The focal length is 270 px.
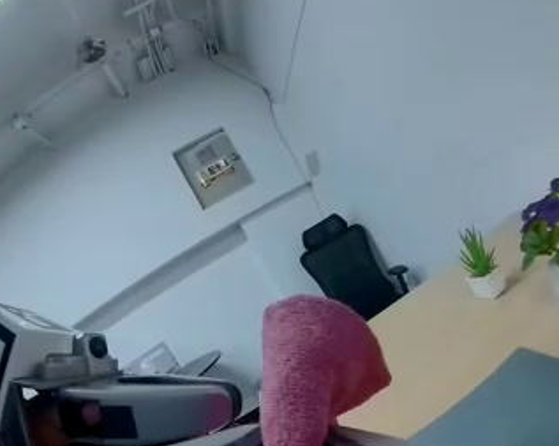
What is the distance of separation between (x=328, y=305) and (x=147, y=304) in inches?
91.09

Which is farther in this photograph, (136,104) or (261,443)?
(136,104)

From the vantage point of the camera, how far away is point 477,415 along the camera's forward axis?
0.548 ft

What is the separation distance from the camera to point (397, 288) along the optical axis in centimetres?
176.6

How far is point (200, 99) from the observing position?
2449mm

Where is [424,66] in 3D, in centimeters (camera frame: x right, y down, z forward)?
(54.5, -64.3, 93.5)

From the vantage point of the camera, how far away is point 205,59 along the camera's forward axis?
2.580 metres

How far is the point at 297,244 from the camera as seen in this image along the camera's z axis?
2224mm

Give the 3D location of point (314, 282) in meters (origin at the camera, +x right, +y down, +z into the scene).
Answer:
(0.294, 0.491, 2.137)

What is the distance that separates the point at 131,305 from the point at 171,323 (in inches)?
15.19

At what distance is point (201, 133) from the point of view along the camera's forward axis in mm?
2367

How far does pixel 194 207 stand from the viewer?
7.189 feet

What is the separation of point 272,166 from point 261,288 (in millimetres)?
1061

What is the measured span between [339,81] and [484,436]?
1683 millimetres

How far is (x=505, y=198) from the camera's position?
82.4cm

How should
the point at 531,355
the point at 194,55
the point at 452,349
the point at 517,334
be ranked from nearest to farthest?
1. the point at 531,355
2. the point at 517,334
3. the point at 452,349
4. the point at 194,55

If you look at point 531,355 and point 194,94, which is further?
point 194,94

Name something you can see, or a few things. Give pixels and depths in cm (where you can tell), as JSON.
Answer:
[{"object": "cloth", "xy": [307, 364], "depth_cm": 8.4}, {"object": "notebook", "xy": [533, 411]}]
